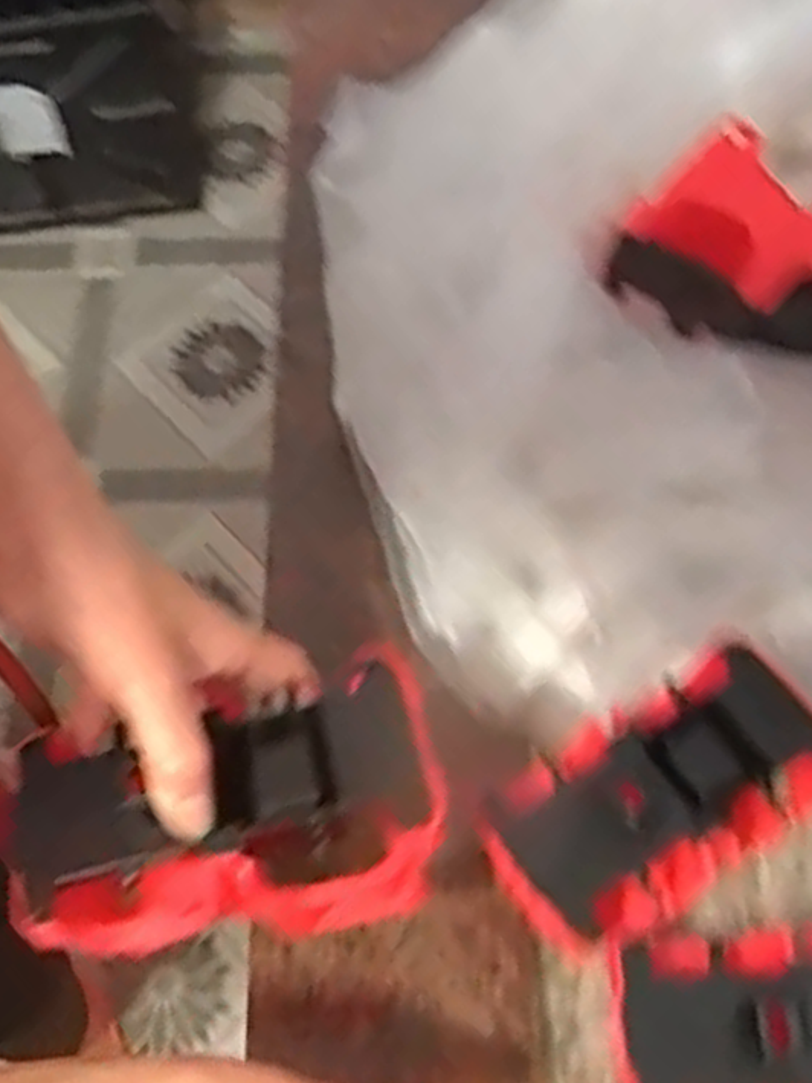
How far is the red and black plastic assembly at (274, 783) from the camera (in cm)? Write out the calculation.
Opposite edges: (14, 890), (444, 772)
Actual span ≈ 16.6 cm
Apparent span = √((444 − 14)² + (890 − 772)²) = 446 px
Focal length ≈ 1170 px
Depth = focal length × actual span ÷ apparent span = 1170 × 16.6 ÷ 446 = 43.5 cm
